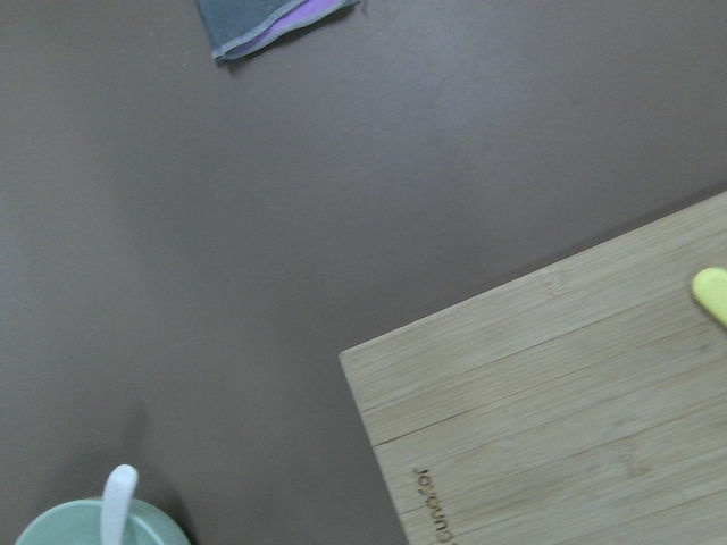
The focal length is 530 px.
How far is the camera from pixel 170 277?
0.397 meters

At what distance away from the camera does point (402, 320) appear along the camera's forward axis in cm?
35.9

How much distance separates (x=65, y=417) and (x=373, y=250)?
0.274m

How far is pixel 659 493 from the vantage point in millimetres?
303

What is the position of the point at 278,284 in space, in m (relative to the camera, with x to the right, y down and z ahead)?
(-0.062, 0.010, 0.379)

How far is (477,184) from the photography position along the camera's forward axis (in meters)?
0.354

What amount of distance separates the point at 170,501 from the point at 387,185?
27.9 centimetres

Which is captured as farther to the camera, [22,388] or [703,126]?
[22,388]

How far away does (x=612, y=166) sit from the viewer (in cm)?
33.7

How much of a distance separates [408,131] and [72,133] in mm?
274

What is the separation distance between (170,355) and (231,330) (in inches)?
2.04

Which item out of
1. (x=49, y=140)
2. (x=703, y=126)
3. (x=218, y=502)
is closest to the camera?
(x=703, y=126)

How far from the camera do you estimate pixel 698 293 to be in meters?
0.300

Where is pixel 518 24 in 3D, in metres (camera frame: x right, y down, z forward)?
(0.104, -0.167, 0.356)

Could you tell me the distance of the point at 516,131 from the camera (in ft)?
1.153

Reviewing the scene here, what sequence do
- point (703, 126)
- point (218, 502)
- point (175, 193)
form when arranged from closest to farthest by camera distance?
point (703, 126), point (218, 502), point (175, 193)

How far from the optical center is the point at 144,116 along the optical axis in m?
0.411

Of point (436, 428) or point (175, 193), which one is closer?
point (436, 428)

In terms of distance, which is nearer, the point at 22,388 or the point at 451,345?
the point at 451,345

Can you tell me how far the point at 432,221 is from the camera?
35.9cm

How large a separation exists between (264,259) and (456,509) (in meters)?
0.211

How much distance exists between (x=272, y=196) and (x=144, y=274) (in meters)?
0.117

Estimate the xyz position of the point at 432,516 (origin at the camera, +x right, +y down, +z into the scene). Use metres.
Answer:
(0.042, 0.154, 0.329)
